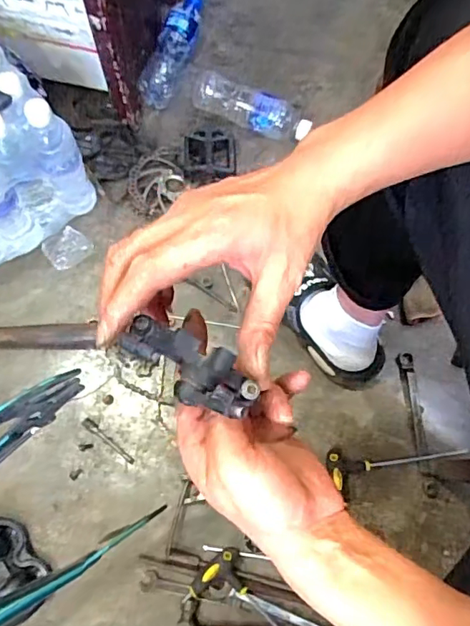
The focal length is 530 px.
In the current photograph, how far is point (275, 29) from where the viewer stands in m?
1.087

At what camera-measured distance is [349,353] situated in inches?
30.05

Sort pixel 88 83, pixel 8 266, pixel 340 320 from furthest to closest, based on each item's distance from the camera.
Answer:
pixel 88 83, pixel 8 266, pixel 340 320

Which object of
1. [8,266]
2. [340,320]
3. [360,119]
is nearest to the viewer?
[360,119]

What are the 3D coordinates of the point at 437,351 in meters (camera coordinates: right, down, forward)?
(0.316, 0.067, 0.849)

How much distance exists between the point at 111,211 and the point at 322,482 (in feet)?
2.352

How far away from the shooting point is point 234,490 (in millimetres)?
297

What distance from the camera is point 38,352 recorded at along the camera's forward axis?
33.03 inches

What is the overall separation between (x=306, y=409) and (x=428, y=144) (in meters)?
0.531

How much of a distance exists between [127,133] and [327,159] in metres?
0.704

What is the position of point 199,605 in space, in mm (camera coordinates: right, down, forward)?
(-49, 407, 690)

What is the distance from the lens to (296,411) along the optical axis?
31.92 inches

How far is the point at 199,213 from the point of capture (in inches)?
12.30

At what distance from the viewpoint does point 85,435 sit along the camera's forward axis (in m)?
0.785

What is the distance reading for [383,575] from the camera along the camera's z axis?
0.991 feet

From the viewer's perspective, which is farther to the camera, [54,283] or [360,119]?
[54,283]

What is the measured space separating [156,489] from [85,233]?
0.449 meters

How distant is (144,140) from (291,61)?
1.031ft

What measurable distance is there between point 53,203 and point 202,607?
667 mm

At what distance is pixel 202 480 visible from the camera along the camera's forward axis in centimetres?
31.4

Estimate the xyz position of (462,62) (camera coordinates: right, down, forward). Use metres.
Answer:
(0.132, -0.143, 0.338)

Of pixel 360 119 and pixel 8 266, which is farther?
pixel 8 266

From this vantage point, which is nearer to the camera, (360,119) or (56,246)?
(360,119)
